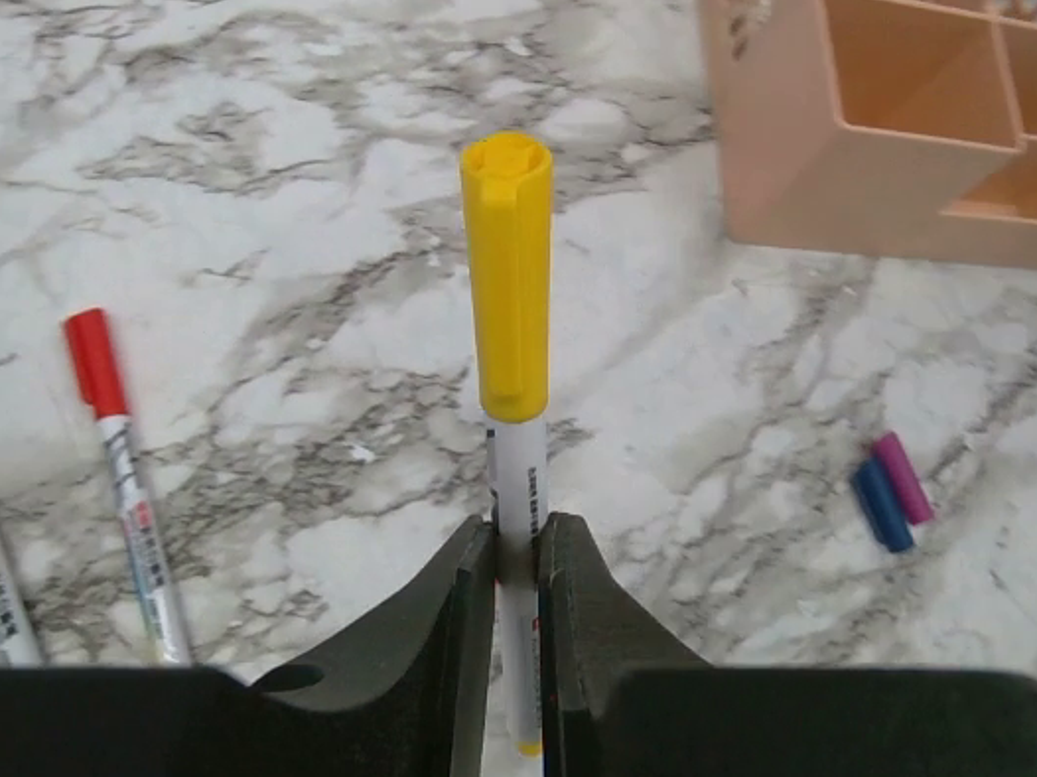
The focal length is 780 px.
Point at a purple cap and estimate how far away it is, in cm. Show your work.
Pixel: (890, 450)
Edge pixels: (883, 438), (923, 521)
Apparent span = √((923 − 883)² + (521 − 438)²) = 92 px
True span ≈ 4.0 cm
Depth = focal length × true span ÷ apparent span = 780 × 4.0 ÷ 92 = 33.9 cm
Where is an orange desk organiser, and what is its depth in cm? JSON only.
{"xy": [919, 105], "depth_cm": 34.7}
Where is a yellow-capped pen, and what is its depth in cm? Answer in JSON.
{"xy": [507, 168], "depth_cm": 10.1}
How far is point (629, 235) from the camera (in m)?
0.35
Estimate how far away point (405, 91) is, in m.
0.34
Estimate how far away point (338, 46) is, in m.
0.33
